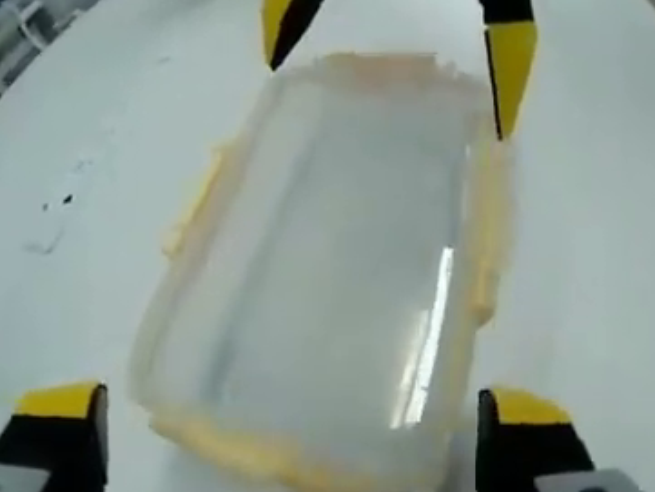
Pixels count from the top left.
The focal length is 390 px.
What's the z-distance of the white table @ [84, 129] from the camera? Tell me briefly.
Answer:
Roughly 352 millimeters from the viewpoint.
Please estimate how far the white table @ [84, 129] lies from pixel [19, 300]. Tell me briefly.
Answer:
210 millimeters
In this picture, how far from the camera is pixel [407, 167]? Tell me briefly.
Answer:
It's 224 millimeters away.
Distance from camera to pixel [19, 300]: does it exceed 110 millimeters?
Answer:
yes
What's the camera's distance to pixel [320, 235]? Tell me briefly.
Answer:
213 millimeters from the camera.
